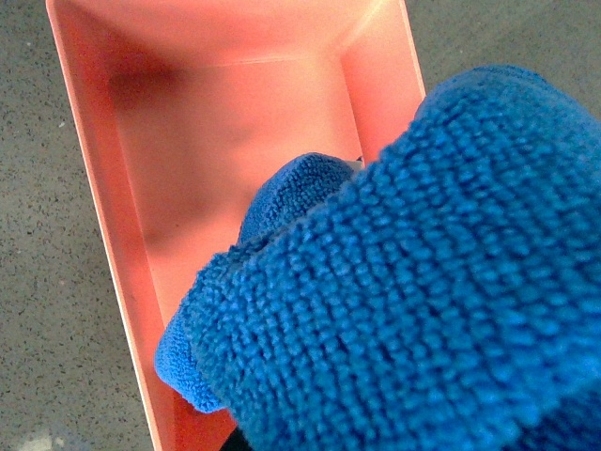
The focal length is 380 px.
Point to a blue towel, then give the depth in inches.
x=404, y=301, 2.1 in
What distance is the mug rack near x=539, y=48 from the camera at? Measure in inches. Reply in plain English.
I can't find the mug rack in this picture.
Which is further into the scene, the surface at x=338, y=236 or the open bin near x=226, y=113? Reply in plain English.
The more distant is the open bin near x=226, y=113.
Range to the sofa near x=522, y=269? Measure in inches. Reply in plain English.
I can't tell, because I don't see any sofa.
